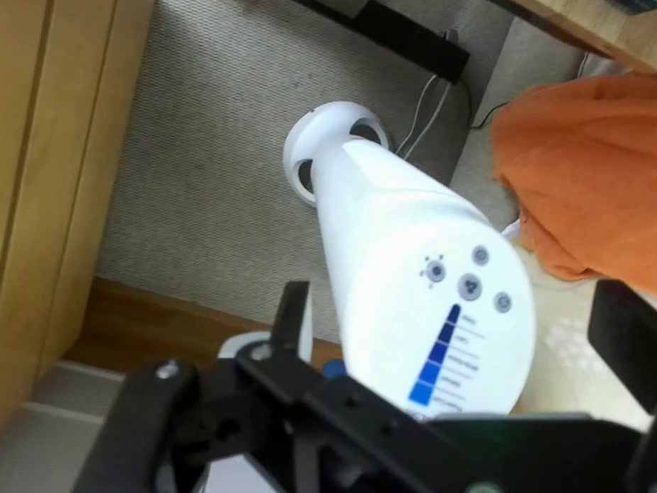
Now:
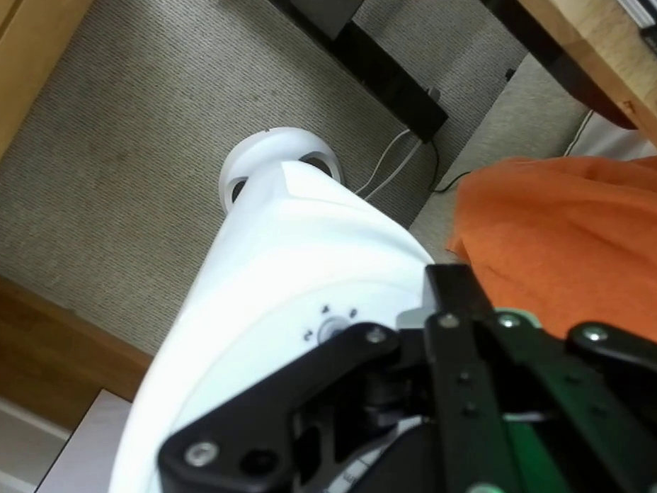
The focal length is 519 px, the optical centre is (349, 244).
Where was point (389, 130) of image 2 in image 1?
[418, 81]
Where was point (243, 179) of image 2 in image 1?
[307, 161]
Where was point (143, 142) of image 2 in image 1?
[213, 150]
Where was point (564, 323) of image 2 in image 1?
[597, 224]
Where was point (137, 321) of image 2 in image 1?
[247, 298]
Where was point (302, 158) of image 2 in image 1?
[352, 129]
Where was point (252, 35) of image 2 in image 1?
[278, 30]
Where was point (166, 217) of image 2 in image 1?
[248, 208]
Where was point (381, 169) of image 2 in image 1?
[420, 118]
